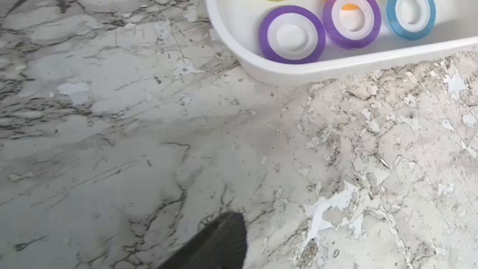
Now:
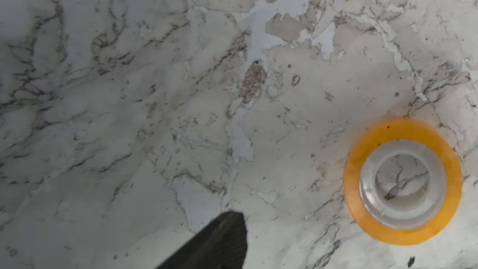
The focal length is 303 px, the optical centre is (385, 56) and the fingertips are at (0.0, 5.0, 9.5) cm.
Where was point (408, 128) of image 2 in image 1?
out of view
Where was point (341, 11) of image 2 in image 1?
[367, 207]
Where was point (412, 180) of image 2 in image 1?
out of view
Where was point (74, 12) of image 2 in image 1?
[194, 198]
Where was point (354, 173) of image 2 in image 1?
out of view
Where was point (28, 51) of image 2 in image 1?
[144, 227]
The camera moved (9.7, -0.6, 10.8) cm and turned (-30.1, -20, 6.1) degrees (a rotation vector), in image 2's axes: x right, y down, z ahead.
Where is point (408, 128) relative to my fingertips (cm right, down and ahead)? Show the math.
Same point in image 1: out of view, so can't triangulate
Estimated depth ≈ 13.5 cm
Right of the camera ≈ 1.0 cm
Down from the camera ≈ 3.0 cm
Offset = (right, down, depth) - fingertips = (1.0, 3.0, 13.5) - (0.0, 5.0, 9.5) = (1.0, -2.0, 4.0) cm
Is that point where the fingertips would close? no
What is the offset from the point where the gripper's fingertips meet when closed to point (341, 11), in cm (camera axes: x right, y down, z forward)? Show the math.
Same point in image 1: (367, 207)
Lens distortion: small
Corrected for the turn = (367, 207) rotated by (30.1, 20, -6.1) degrees = (481, 34)
Disparity in x = 481 - 341 = 140 px
Pixels from centre = 481 - 385 = 96 px
Depth = (focal length × move right - pixels from centre × move ahead) / disparity = (303 × 9.7 - 96 × 10.8) / 140 = (2939.1 - 1036.8) / 140 = 1902.3 / 140 = 13.6 cm
Right of the camera = (x - centre x) × depth / focal length = (341 - 385) × 13.6 / 303 = -2.0 cm
Down from the camera = (y - centre y) × depth / focal length = (11 - 56) × 13.6 / 303 = -2.0 cm
Offset = (right, down, depth) - fingertips = (-2.0, -2.0, 13.6) - (0.0, 5.0, 9.5) = (-2.0, -7.0, 4.1) cm
Is that point where the fingertips would close? no
